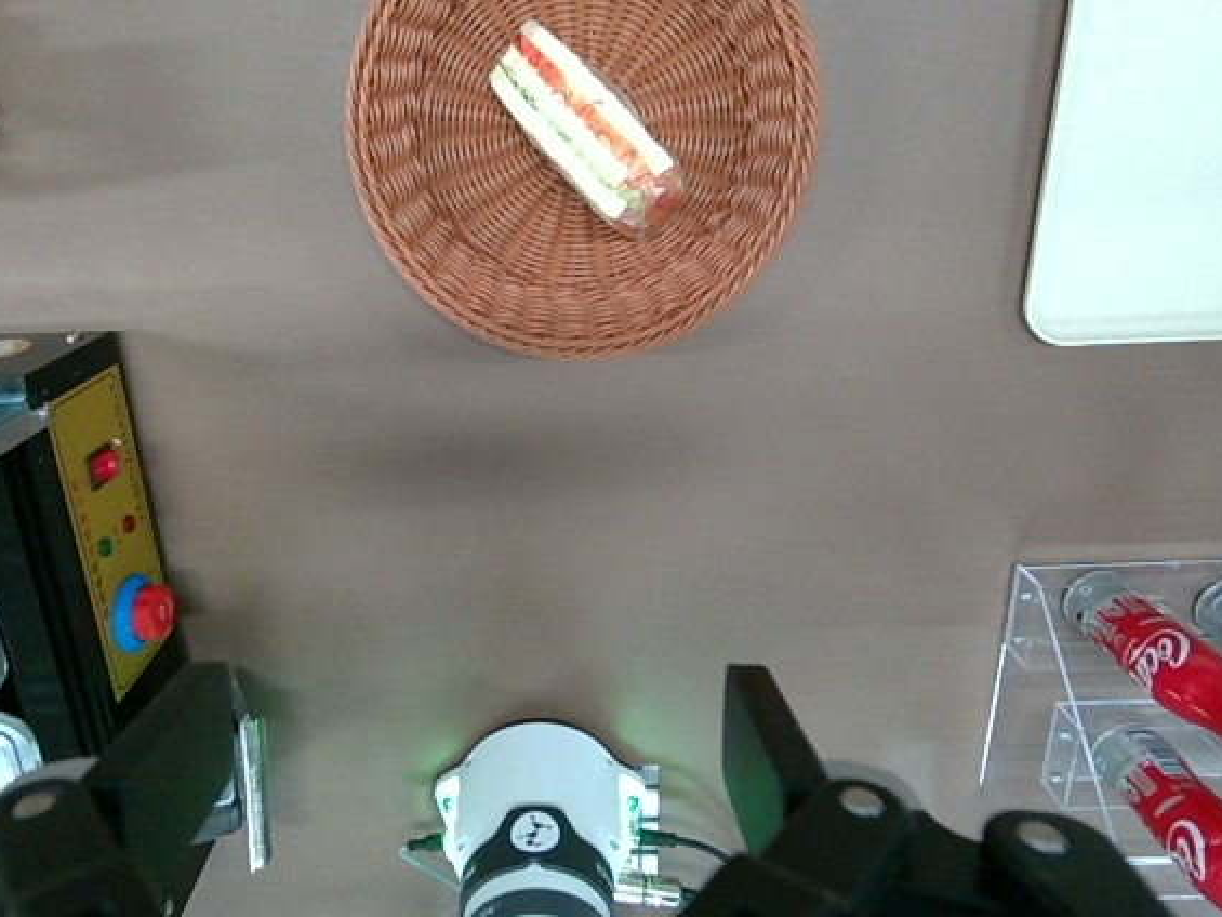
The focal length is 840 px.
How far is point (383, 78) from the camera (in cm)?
52.2
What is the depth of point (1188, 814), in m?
0.56
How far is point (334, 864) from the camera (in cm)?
80.1
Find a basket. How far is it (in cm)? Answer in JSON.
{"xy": [433, 204], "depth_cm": 57.4}
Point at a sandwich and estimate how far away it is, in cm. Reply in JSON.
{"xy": [585, 124], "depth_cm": 47.7}
